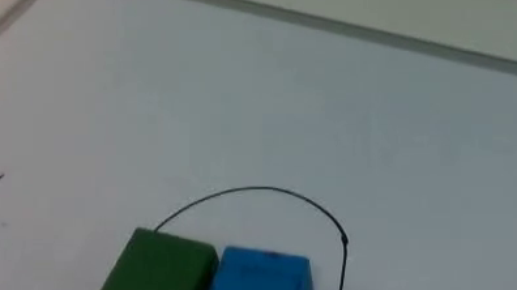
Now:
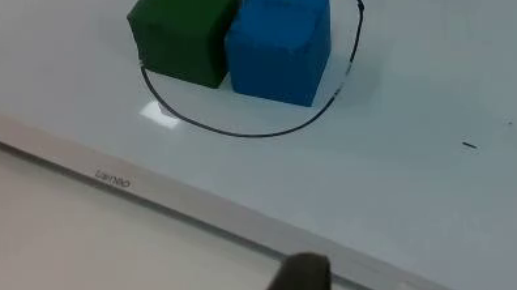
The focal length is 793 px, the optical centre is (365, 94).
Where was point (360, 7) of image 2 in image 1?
[344, 240]
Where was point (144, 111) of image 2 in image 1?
out of view
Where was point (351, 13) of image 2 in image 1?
[334, 251]
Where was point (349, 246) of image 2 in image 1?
out of view
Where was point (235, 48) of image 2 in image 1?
out of view
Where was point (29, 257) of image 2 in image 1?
out of view
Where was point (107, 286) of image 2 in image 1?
out of view
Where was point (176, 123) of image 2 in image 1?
out of view
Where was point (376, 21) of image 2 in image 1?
[362, 256]
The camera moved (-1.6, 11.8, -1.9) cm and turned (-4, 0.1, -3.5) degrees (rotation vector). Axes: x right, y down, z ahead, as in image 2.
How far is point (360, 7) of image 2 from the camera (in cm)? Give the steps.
Match in image 1: (344, 240)
Lens distortion: small
With the camera's turn undone = (344, 240) rotated by (4, -0.1, 3.5) degrees = (336, 182)
Parallax in y = 182 - 7 = 175 px
Pixels from centre = 182 - 94 = 88 px
Depth = (focal length * move down - pixels from centre * move ahead) / parallax = (793 * 11.8 - 88 * (-1.9)) / 175 = (9357.4 - (-167.2)) / 175 = 9524.6 / 175 = 54.4 cm
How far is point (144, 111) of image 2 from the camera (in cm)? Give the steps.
Match in image 1: out of view, so can't triangulate
Estimated depth ~ 48.7 cm
